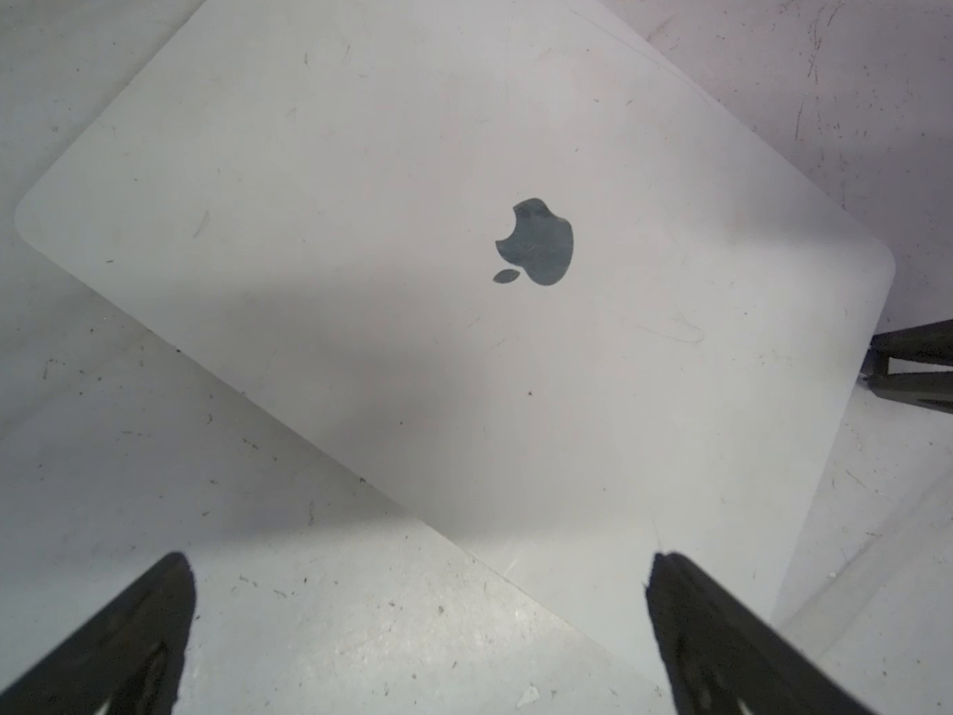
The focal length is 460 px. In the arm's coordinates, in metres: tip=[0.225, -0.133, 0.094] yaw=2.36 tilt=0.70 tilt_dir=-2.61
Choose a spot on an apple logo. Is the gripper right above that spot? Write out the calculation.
Apple logo: pixel (538, 247)
Going straight down, the gripper lands at: (387, 511)
Error right in the picture ≈ 0.057 m
Error up in the picture ≈ 0.093 m
Picture right, in the arm's axes = (cos(yaw), sin(yaw)) = (cos(2.36), sin(2.36)) = (-0.710, 0.704)
Picture up, in the arm's axes = (-sin(yaw), cos(yaw)) = (-0.704, -0.710)
Move = error right * picture right + error up * picture up = 0.057 * (-0.710, 0.704) + 0.093 * (-0.704, -0.710) = (-0.106, -0.026) m
Target = tip + move = (0.225, -0.133) + (-0.106, -0.026) = (0.119, -0.159) m
Length of the move = sqrt((-0.106)^2 + (-0.026)^2) = 0.109 m
Lined up (within 0.02 m)? 0.109 >= 0.02, so no
